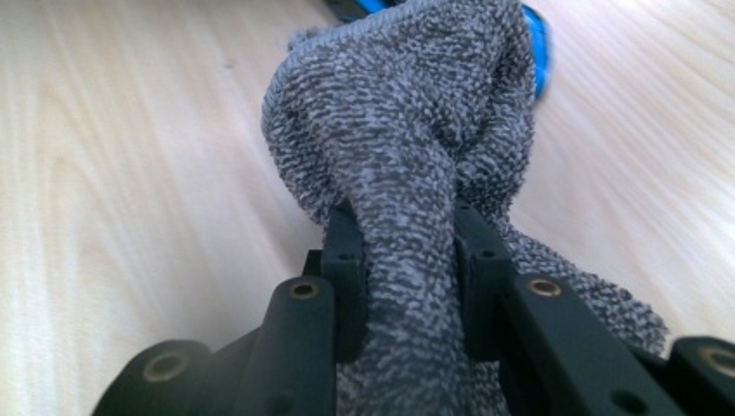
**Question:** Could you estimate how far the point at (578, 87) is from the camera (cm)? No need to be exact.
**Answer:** 18

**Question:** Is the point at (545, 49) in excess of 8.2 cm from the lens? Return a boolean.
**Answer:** true

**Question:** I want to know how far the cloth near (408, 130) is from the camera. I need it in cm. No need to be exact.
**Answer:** 9

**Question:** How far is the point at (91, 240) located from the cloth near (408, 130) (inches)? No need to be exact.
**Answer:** 5

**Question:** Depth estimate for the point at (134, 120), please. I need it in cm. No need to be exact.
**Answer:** 17

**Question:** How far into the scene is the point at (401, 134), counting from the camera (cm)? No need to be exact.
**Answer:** 8

